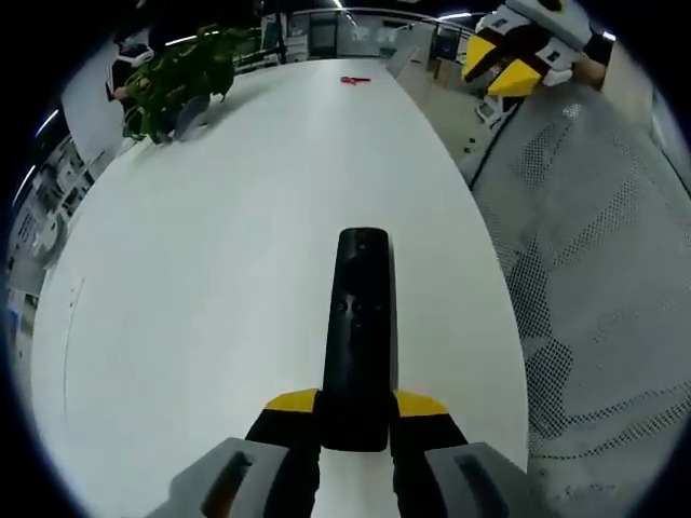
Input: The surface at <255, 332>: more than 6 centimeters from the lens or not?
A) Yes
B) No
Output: A
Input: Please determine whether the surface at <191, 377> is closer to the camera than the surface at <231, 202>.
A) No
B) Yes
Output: B
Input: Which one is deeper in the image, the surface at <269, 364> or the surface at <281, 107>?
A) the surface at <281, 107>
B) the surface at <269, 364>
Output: A
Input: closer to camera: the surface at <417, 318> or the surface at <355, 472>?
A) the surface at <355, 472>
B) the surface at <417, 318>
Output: A
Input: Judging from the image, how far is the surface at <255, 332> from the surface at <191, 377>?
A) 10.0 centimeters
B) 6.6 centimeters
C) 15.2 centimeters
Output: B
